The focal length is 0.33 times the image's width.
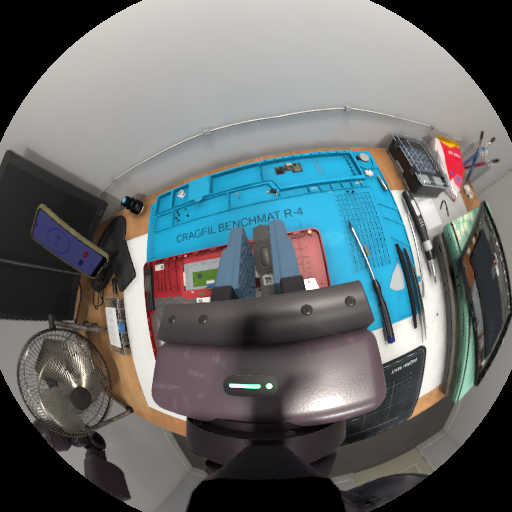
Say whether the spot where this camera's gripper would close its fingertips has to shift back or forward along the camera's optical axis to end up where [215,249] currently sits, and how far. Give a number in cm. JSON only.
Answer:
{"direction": "forward", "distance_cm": 9.8}

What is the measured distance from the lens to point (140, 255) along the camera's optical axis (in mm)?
277

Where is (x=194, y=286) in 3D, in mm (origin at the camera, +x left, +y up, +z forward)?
(89, -44, 231)

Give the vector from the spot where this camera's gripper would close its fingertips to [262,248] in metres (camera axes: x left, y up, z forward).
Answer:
(-0.001, -0.004, 0.010)

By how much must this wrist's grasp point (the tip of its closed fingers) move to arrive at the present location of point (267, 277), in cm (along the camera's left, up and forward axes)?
(-0.5, -2.8, 0.7)

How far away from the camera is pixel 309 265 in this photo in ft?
0.678

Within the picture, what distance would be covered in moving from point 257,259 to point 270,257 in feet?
0.037

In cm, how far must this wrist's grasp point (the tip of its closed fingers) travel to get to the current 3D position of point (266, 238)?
1.4

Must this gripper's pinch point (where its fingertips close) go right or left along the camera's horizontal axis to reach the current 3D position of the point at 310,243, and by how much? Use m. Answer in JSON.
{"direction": "right", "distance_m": 0.067}

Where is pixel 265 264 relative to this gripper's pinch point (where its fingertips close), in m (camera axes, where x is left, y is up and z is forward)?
(-0.004, -0.018, 0.007)

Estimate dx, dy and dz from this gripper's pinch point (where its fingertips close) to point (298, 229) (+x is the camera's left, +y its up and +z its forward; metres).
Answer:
(-0.053, 0.025, 0.089)

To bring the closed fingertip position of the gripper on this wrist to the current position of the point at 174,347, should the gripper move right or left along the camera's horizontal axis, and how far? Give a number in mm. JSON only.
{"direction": "left", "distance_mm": 39}

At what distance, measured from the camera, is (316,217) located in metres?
0.218

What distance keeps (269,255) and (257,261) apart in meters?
0.011

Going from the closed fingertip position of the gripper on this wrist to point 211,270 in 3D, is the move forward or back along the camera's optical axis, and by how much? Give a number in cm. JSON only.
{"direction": "forward", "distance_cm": 9.9}

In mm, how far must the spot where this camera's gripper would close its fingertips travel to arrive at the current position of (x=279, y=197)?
127

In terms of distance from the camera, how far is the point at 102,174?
8.03 inches

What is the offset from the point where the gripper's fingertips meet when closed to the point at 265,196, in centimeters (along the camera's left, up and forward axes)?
(-1.0, 7.8, 10.9)

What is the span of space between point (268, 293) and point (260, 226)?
5.8 centimetres

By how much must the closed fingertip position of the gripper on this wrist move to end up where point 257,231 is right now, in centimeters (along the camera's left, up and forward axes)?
(0.3, 1.1, 1.5)
